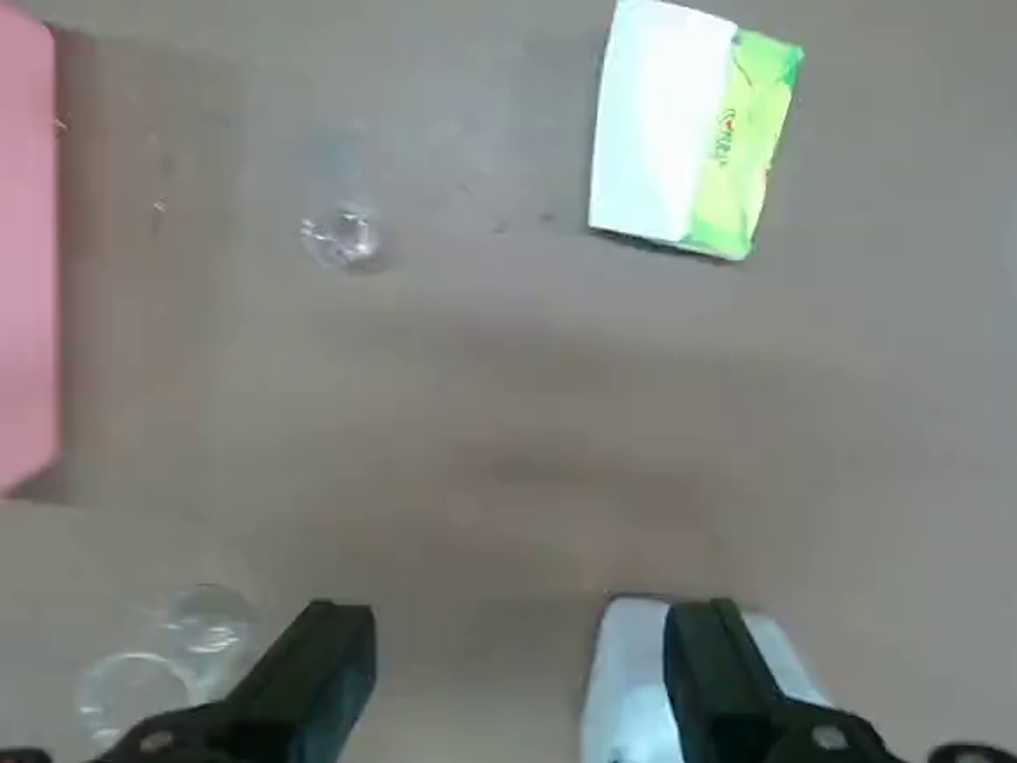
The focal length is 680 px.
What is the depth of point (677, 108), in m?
0.395
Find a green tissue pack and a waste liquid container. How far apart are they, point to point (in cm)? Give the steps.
Green tissue pack: at (689, 129), depth ≈ 39.6 cm
Waste liquid container: at (21, 255), depth ≈ 42.0 cm
Offset in the image plane ≈ 41.8 cm
Depth offset = 42.0 - 39.6 = 2.4 cm
Total distance = √(offset in the image plane² + depth offset²) = √(41.8² + 2.4²) = 41.9 cm
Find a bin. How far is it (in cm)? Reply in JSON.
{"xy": [615, 730], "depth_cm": 43.8}
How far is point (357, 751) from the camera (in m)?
0.575
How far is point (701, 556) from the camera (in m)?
0.539
